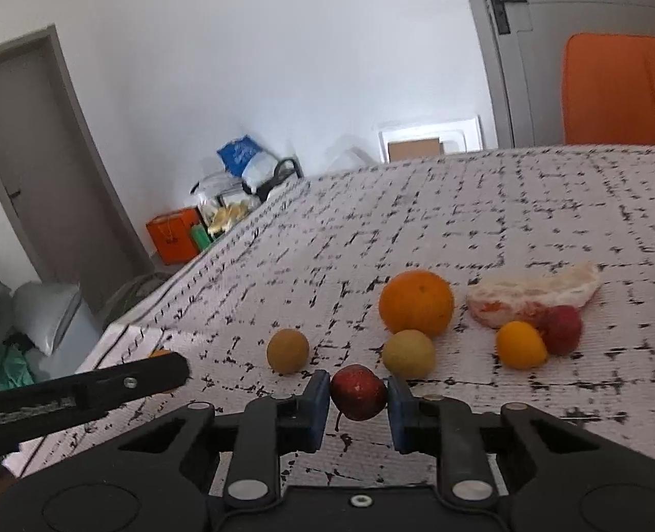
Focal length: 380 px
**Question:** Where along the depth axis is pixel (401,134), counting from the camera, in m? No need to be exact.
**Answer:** 1.63 meters.

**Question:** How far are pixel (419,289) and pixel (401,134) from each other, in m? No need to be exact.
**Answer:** 1.58 meters.

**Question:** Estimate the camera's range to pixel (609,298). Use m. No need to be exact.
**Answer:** 0.18 meters.

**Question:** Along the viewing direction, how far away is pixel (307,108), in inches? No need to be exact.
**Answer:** 69 inches.

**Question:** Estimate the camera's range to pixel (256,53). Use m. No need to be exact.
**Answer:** 1.68 meters.

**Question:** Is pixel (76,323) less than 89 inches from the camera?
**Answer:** Yes.

